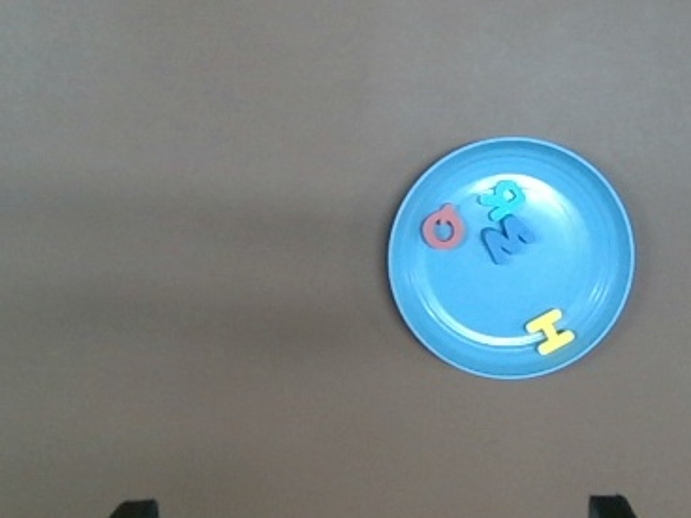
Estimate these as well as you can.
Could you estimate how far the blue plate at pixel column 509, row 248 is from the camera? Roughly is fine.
60 centimetres
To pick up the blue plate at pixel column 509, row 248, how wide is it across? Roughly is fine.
20 centimetres
